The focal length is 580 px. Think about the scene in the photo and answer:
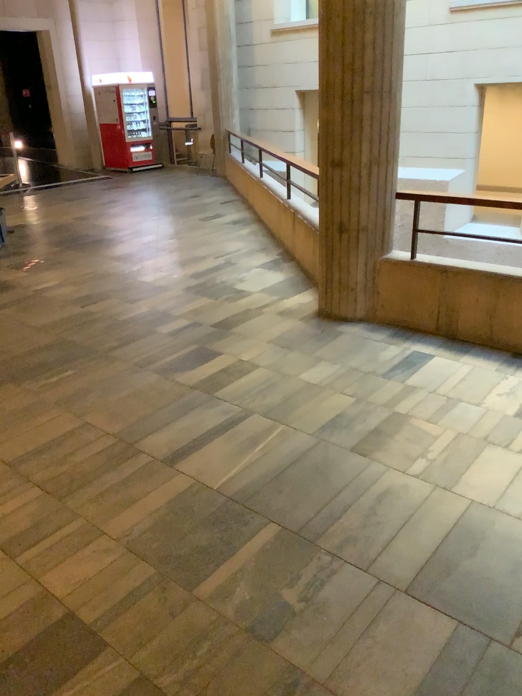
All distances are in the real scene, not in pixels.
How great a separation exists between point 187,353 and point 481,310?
1934mm

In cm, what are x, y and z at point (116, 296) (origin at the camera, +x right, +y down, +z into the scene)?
(-122, -38, 492)

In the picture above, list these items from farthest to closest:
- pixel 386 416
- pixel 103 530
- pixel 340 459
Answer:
pixel 386 416, pixel 340 459, pixel 103 530

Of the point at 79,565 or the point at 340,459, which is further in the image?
the point at 340,459

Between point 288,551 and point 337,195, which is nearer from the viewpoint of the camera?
point 288,551

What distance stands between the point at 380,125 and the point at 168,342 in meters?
2.05

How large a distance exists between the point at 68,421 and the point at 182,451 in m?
0.73

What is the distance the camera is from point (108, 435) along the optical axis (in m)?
2.96

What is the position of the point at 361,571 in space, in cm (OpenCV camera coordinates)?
(36, 82, 206)

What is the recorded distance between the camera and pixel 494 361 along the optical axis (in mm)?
3545

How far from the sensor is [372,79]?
143 inches

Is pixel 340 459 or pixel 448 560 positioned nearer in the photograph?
pixel 448 560

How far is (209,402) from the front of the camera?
3240 mm

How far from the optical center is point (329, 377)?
344 cm

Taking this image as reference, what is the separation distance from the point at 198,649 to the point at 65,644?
0.43 metres

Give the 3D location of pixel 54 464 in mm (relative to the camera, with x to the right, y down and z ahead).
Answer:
(-972, 589, 2732)

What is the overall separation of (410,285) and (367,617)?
2592 millimetres

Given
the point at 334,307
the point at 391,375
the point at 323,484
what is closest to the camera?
the point at 323,484

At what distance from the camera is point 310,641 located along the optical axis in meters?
1.80

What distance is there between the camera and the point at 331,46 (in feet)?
11.7

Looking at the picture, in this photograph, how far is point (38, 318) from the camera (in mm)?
4562

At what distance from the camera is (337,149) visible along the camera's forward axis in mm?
3764

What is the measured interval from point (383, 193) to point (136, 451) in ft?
8.04
